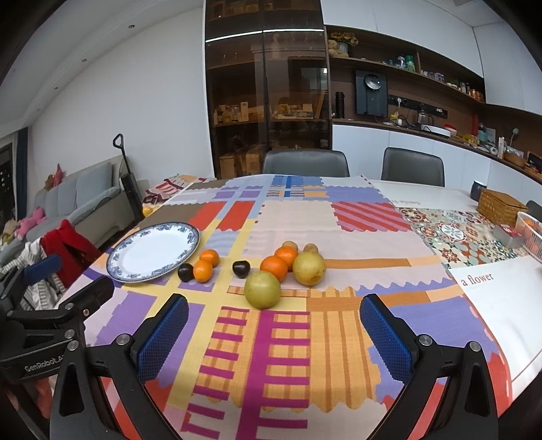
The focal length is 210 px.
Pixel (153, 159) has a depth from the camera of 172.7 centimetres.
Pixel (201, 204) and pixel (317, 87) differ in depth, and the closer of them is pixel (201, 204).
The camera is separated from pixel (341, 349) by 20.3 centimetres.
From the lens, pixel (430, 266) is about 30.4 centimetres away.
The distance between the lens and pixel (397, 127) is 107.5 centimetres.
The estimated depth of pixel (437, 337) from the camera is 18.4 centimetres.
